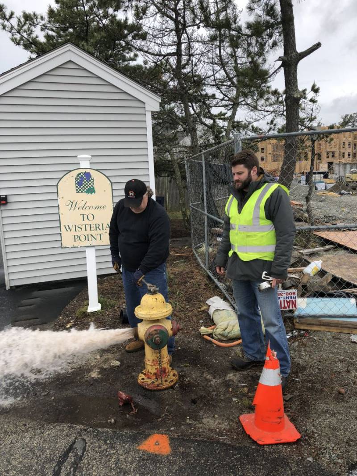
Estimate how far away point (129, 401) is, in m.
2.781
